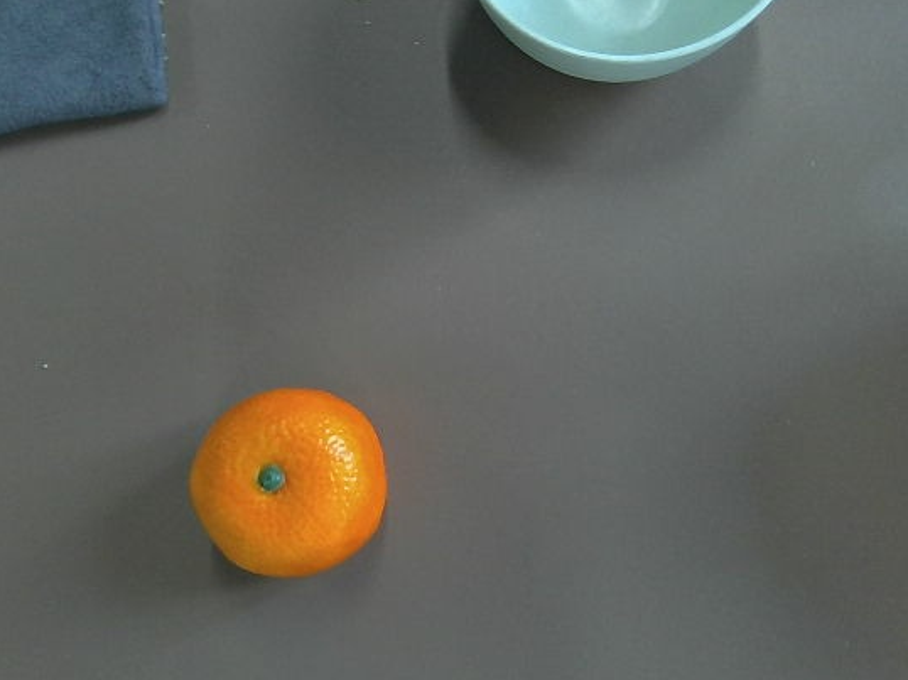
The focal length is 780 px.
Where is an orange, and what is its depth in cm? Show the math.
Location: (289, 468)
Endpoints: (189, 482), (385, 482)
Size in pixels = 385 − 189 = 196 px
Physical size ≈ 7.1 cm
Depth = focal length × physical size ÷ size in pixels = 780 × 7.1 ÷ 196 = 28.3 cm
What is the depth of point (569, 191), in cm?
34.1
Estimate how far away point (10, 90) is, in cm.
35.9
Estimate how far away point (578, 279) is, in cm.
33.4
